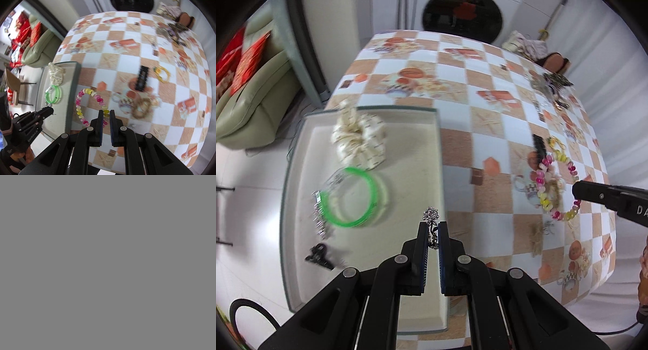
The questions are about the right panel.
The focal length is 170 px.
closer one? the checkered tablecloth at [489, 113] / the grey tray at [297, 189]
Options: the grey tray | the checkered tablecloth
the grey tray
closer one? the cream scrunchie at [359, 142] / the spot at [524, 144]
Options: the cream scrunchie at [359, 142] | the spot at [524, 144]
the cream scrunchie at [359, 142]
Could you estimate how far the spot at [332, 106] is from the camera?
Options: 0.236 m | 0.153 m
0.236 m
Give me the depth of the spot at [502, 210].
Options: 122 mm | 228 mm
228 mm
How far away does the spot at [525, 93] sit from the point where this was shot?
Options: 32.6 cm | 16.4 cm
32.6 cm
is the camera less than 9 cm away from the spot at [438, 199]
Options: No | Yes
No
